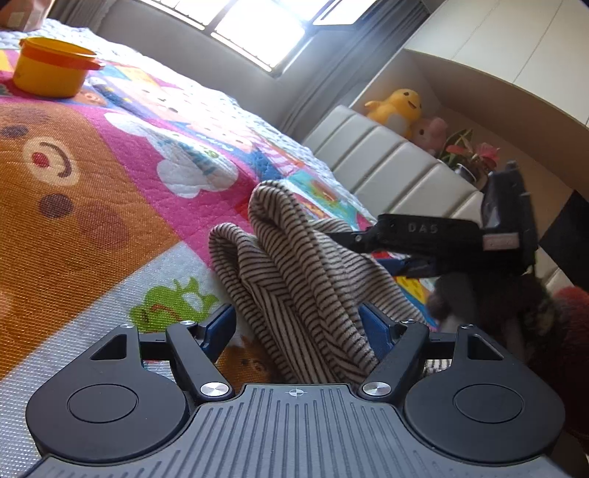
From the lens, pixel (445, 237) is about 167 mm away.
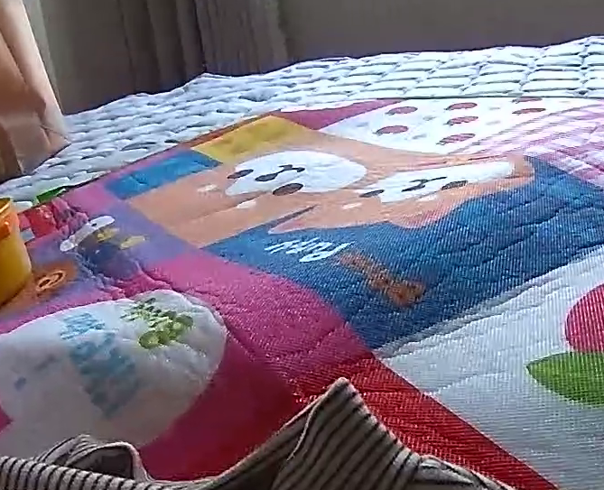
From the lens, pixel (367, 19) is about 2018 mm away.
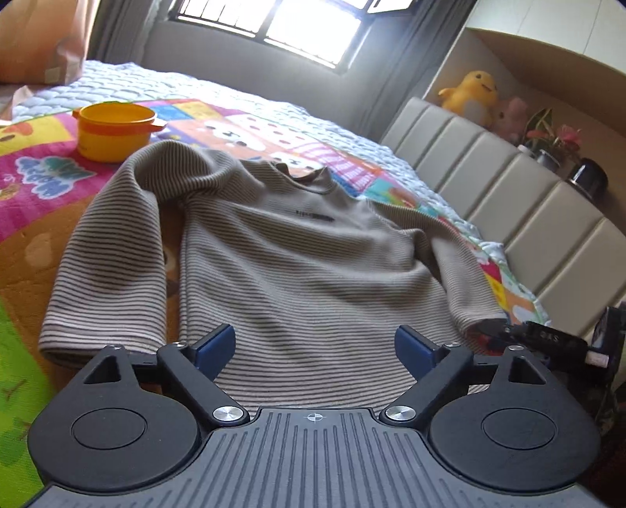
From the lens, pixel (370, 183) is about 695 mm away.
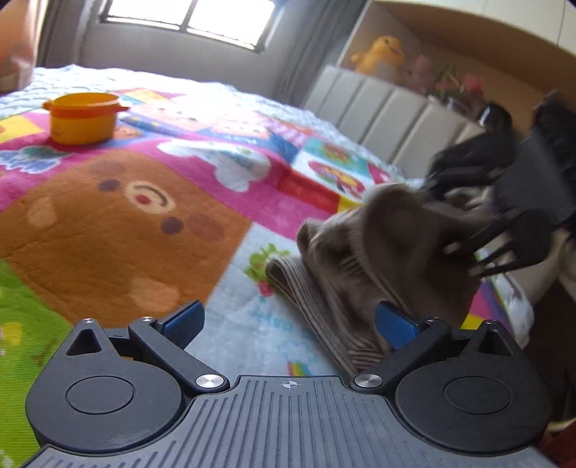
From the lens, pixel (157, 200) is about 221 mm away.
